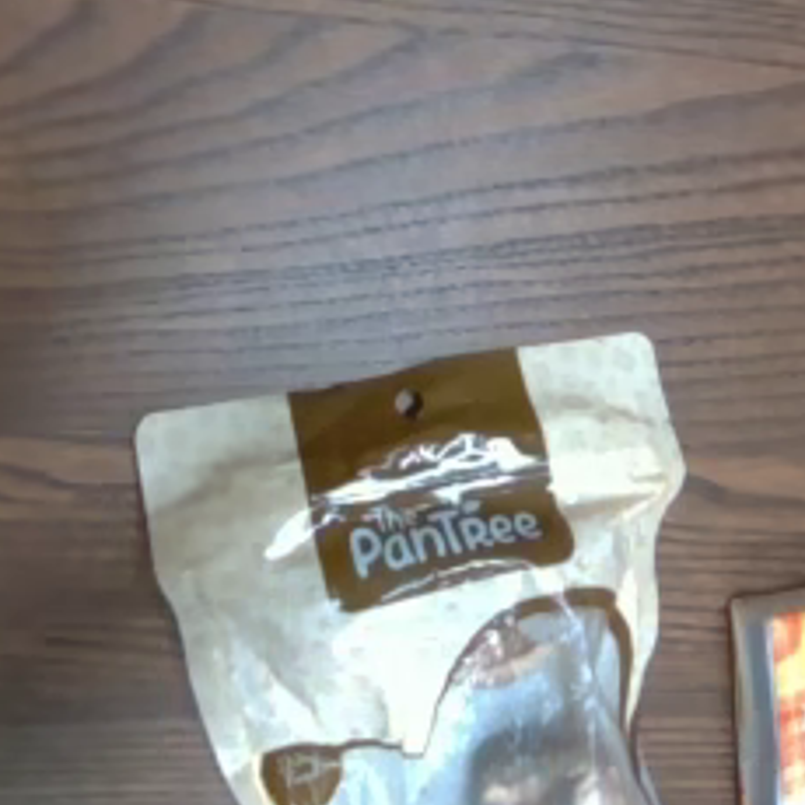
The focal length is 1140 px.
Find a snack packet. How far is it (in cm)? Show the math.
Pixel: (400, 516)
Opposite edges: (208, 729), (643, 679)
Size in pixels = √((643 - 208)² + (729 - 679)²) = 438 px
Real size ≈ 12.8 cm
Depth = focal length × real size / size in pixels = 1140 × 12.8 / 438 = 33.3 cm
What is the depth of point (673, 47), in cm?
34.3
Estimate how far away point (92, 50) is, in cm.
31.0
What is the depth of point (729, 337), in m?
0.350
